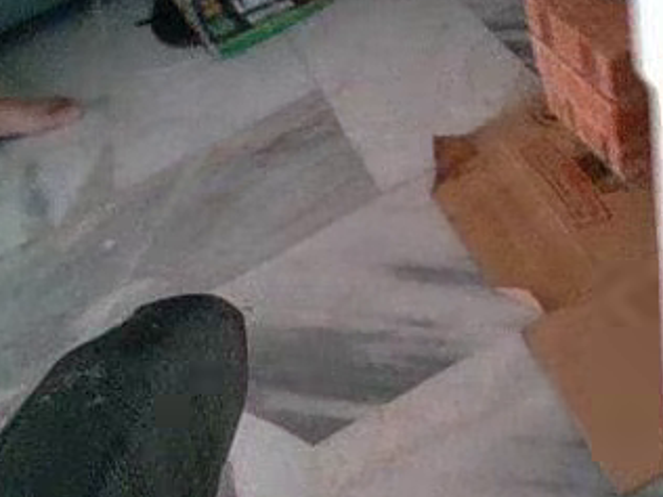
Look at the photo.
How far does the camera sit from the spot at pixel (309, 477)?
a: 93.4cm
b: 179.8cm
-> a: 93.4cm
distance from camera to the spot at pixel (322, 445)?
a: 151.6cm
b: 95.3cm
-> b: 95.3cm
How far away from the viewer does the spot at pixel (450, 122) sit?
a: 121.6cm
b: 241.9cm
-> a: 121.6cm
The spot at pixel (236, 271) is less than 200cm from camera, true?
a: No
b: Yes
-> b: Yes
